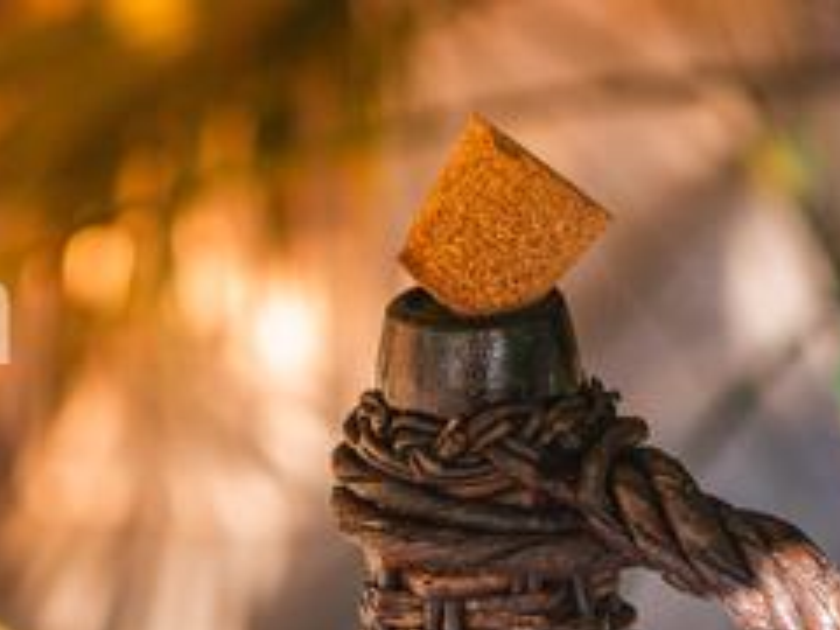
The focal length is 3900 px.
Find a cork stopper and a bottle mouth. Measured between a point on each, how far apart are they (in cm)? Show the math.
Cork stopper: pixel (498, 225), depth ≈ 81.0 cm
Bottle mouth: pixel (474, 355), depth ≈ 82.1 cm
Difference in the image plane ≈ 2.6 cm
Depth difference = 82.1 - 81.0 = 1.1 cm
Straight-line distance = √(difference in the image plane² + depth difference²) = √(2.6² + 1.1²) = 2.8 cm
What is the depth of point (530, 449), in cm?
81.3
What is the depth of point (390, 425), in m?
0.832
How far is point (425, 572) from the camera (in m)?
0.827
